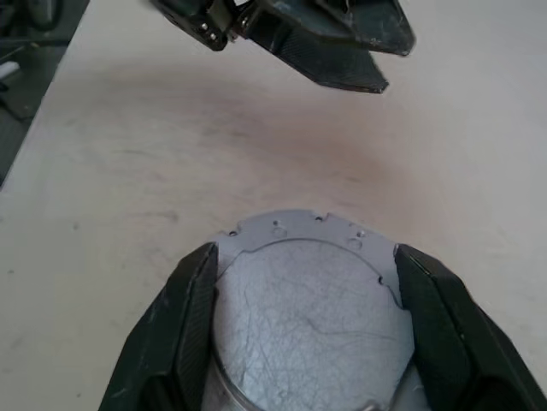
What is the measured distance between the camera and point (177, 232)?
0.14 metres

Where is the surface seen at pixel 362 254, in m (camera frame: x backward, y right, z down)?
(-0.105, 0.029, 0.015)

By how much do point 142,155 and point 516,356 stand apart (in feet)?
0.55

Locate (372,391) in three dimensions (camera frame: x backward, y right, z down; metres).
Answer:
(-0.077, 0.024, 0.043)

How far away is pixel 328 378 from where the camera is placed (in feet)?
0.26

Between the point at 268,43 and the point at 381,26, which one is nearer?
the point at 381,26

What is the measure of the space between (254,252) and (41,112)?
17.4 centimetres

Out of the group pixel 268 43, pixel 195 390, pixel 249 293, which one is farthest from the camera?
pixel 268 43

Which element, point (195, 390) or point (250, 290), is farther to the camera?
point (250, 290)

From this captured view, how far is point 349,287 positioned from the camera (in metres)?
0.10

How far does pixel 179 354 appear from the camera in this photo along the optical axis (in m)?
0.07

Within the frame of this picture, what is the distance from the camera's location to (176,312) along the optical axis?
72 millimetres

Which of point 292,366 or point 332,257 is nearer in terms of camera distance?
point 292,366

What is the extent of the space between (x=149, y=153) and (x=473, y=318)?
156 millimetres

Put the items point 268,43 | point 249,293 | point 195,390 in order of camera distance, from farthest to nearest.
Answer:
point 268,43
point 249,293
point 195,390

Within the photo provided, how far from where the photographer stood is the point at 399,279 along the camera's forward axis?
0.10 m

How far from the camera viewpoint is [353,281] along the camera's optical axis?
0.321 feet

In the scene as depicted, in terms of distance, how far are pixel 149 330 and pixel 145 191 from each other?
0.10 meters

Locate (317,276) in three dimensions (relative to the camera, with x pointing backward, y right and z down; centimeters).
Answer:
(-9.9, 1.4, 2.1)

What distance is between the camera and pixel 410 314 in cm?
9.0

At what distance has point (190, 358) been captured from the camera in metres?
0.07

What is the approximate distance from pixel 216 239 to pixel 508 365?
8.0cm
